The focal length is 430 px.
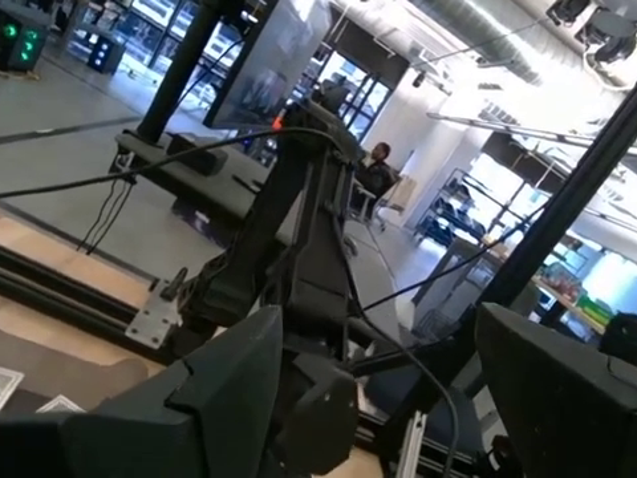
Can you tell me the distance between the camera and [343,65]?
196.38 inches

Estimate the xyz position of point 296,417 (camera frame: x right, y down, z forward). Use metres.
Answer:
(-0.015, 0.122, 0.293)

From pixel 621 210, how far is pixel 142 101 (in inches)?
212.99

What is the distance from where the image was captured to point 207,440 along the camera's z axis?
63 millimetres

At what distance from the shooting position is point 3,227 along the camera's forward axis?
0.678 m

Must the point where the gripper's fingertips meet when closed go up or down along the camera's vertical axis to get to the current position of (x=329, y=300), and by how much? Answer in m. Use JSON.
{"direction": "down", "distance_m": 0.035}

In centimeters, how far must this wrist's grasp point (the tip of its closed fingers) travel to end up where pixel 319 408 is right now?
21.5

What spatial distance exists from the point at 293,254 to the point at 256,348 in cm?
31.1

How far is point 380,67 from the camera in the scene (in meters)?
4.911

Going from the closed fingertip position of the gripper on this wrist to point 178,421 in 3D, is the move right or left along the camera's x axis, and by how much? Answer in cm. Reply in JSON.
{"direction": "left", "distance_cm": 3.3}

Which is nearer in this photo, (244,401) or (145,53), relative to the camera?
(244,401)

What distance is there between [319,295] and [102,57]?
5498mm

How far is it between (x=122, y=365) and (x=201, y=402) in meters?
0.470

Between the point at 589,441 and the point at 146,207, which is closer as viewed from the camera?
the point at 589,441

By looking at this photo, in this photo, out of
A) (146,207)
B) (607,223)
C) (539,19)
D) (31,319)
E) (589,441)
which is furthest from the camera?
(607,223)

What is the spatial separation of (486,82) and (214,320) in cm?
491.1

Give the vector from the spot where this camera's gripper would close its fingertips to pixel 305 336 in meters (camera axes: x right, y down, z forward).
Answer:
(-0.025, 0.063, 0.259)

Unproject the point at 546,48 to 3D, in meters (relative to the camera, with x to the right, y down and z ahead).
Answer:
(1.989, -1.664, 3.659)

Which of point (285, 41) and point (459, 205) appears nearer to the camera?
point (285, 41)

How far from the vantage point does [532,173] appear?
4.709 meters

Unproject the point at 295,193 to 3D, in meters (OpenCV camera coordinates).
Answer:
(-0.030, -0.059, 0.563)

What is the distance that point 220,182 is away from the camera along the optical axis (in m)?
1.032

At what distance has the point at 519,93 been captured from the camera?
456.9 centimetres

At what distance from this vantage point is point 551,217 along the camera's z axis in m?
0.588

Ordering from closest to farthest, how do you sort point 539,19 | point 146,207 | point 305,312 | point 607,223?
point 305,312, point 146,207, point 539,19, point 607,223

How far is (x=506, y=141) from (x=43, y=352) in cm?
506.8

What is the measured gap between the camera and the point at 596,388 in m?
0.061
